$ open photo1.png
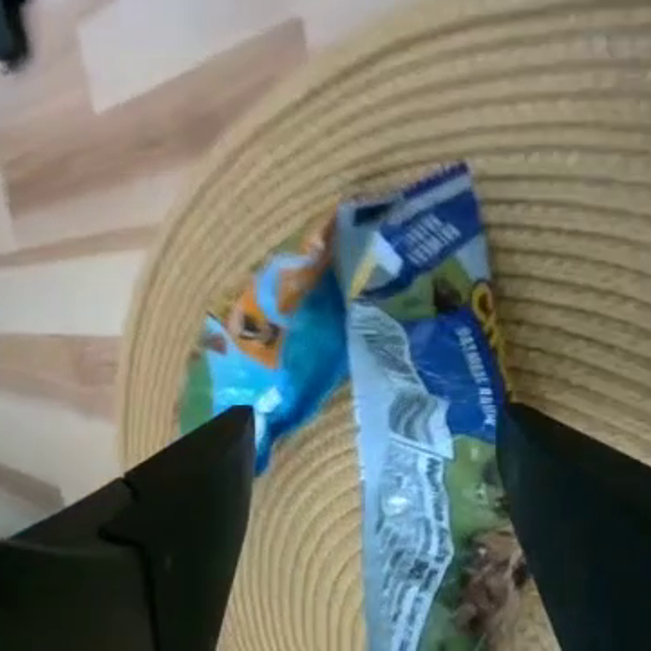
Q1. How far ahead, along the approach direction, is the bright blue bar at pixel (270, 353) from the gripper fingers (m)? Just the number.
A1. 0.046

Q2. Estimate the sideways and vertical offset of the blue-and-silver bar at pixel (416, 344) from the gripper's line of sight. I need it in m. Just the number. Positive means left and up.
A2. -0.009, +0.010

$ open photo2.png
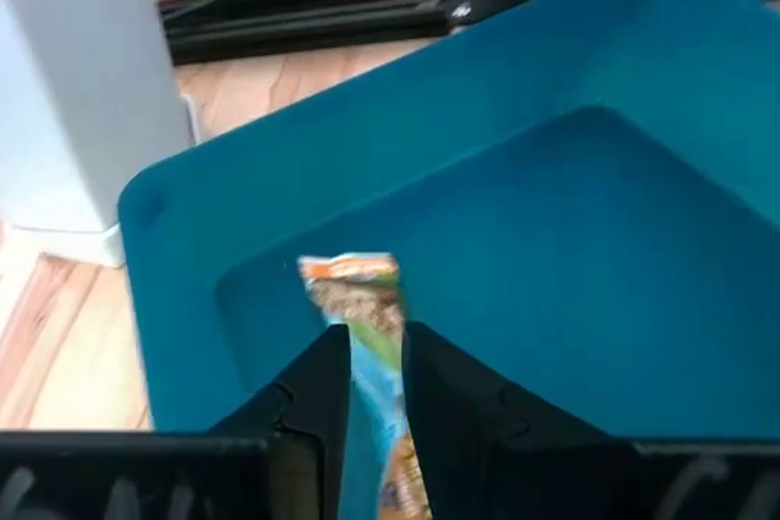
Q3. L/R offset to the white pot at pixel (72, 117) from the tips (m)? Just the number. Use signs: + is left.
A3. +0.118

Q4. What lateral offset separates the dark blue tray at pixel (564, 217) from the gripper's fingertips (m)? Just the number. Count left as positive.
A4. -0.095

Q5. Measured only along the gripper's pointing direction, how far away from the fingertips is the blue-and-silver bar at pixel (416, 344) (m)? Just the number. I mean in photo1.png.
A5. 0.020

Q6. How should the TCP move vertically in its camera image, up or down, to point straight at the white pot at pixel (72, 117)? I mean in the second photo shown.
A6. up

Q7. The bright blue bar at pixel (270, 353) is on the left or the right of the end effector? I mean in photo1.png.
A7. left

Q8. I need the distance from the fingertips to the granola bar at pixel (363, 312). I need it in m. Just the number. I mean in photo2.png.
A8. 0.080

